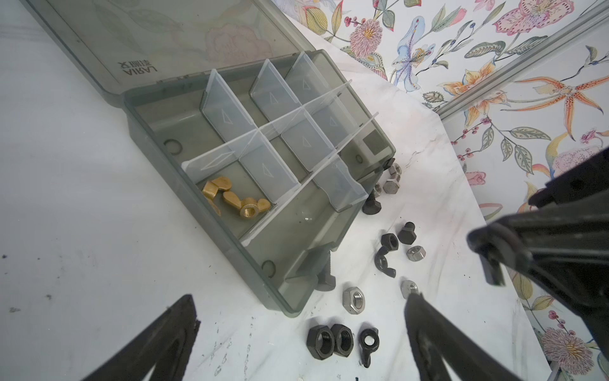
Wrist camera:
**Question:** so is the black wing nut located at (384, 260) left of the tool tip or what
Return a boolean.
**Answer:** false

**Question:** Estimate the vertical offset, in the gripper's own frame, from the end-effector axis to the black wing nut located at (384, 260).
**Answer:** down 13.8 cm

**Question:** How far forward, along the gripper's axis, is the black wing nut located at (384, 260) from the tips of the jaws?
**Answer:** approx. 16.3 cm

